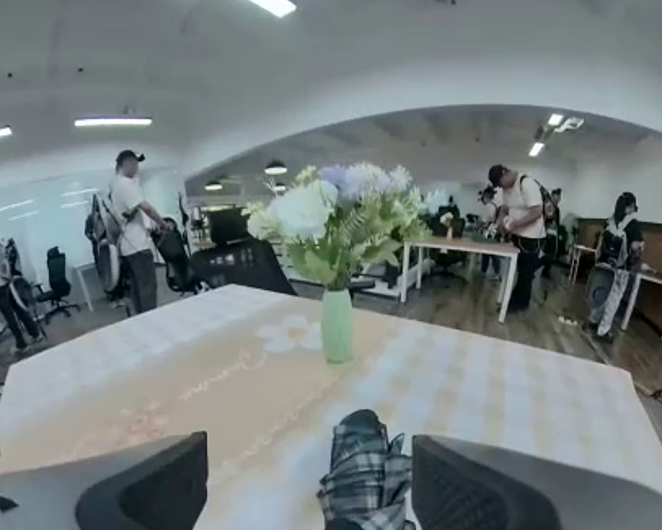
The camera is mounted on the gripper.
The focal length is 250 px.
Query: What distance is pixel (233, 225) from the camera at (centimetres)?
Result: Maybe 105.0 cm.
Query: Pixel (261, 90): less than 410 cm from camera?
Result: Yes
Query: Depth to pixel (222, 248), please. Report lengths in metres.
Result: Roughly 1.054 m from the viewpoint.
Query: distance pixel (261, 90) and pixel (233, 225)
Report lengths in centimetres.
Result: The distance is about 300.0 cm.
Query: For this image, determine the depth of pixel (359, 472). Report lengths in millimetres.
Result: 140 mm or so.
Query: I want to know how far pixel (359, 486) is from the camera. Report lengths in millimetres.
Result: Roughly 128 mm.
